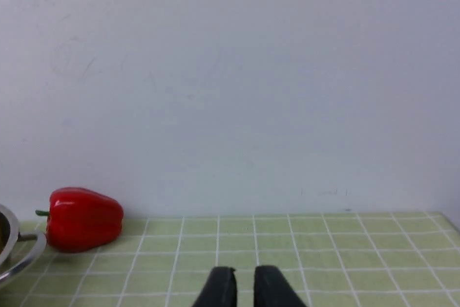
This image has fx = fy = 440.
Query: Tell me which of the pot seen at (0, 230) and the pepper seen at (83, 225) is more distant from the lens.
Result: The pepper
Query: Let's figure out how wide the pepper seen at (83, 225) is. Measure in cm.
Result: Approximately 8.8 cm
